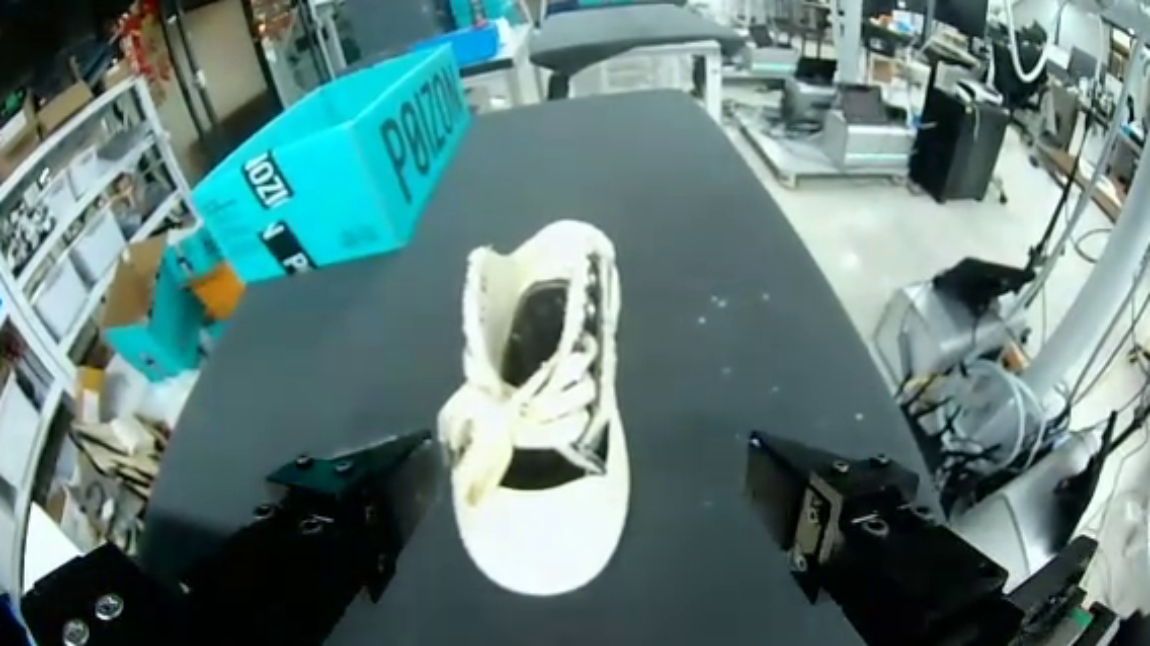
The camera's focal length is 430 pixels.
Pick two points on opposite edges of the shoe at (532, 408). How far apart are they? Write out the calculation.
Actual span ≈ 9.0 cm
Edges: (439, 414), (617, 404)
Apparent span = √((617 − 439)² + (414 − 404)²) = 178 px
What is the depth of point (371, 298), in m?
0.388
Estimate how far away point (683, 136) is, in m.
0.562
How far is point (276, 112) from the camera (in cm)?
249.0
